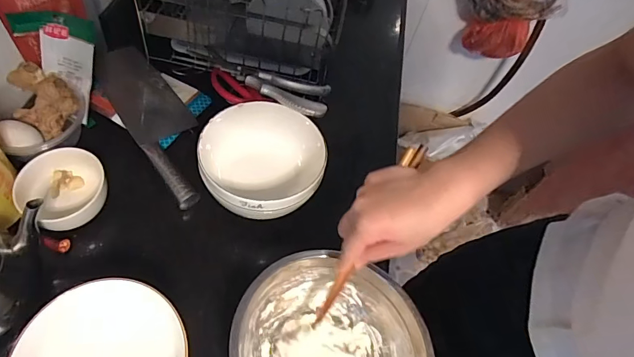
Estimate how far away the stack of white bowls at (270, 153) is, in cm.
53.3
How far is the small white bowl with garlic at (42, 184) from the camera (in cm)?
52.0
